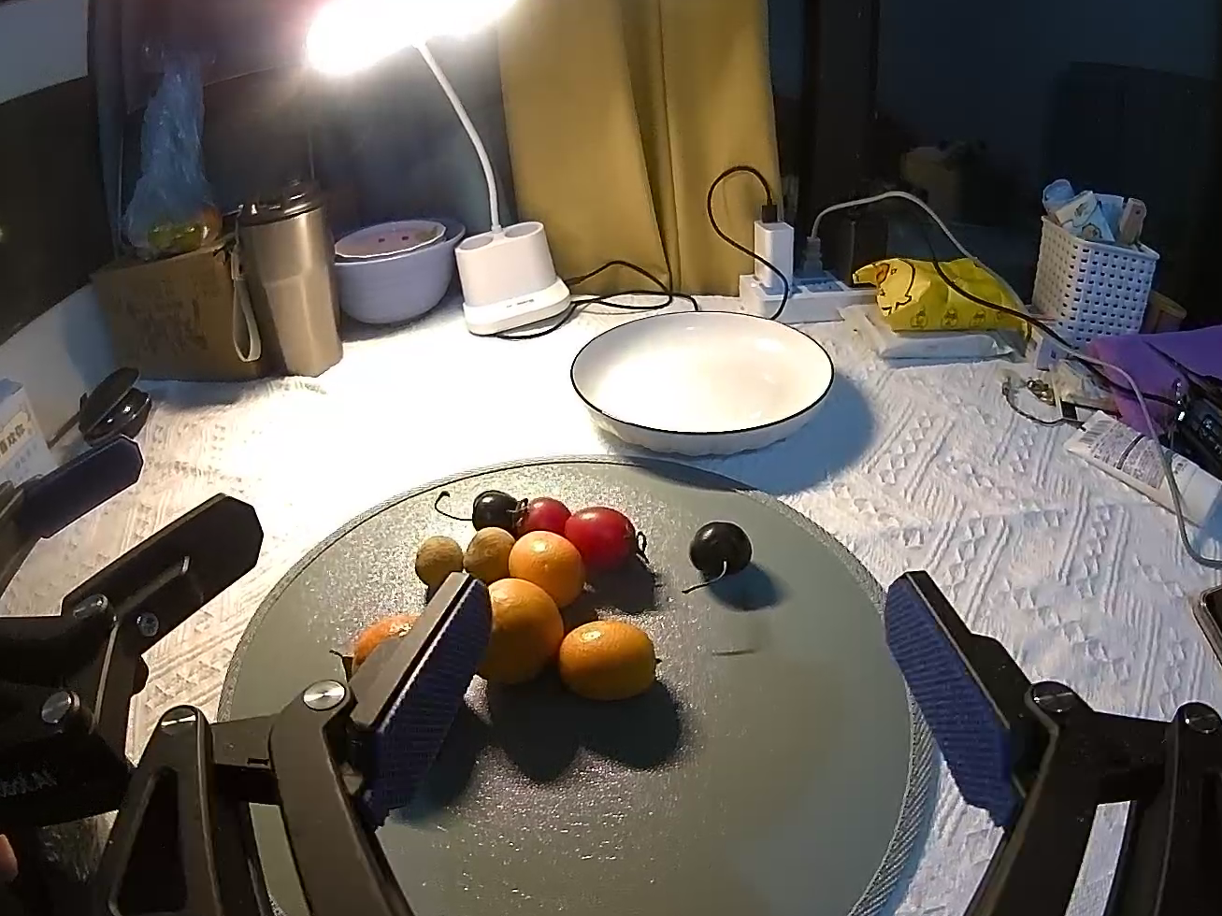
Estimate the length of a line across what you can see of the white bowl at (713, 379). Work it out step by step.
Physical span ≈ 17.4 cm
Opposite edges: (572, 383), (831, 383)
Apparent span = 831 - 572 = 259 px
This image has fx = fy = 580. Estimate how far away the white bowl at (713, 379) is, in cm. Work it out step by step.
Depth = focal length · physical span / apparent span = 580 · 17.4 / 259 = 39.0 cm
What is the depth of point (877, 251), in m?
0.502
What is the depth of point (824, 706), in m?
0.202
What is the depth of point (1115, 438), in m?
0.316
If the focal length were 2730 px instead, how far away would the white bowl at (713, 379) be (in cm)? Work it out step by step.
Depth = focal length · physical span / apparent span = 2730 · 17.4 / 259 = 183.4 cm
